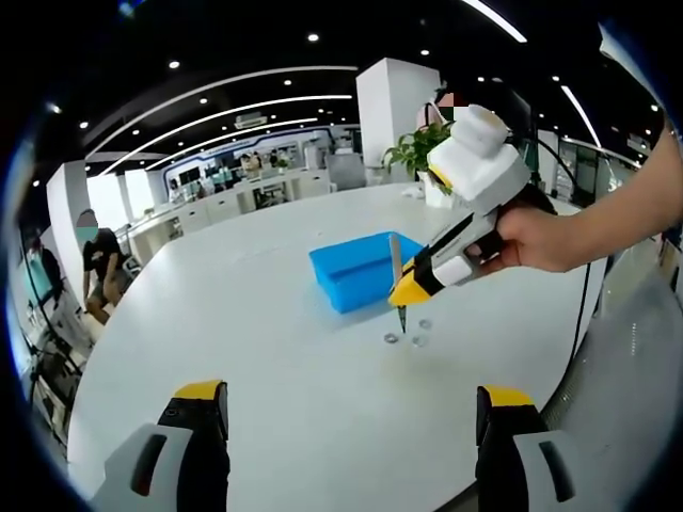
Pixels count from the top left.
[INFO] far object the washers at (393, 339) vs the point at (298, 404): the washers at (393, 339)
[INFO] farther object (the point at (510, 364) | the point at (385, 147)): the point at (385, 147)
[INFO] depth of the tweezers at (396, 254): 23 centimeters
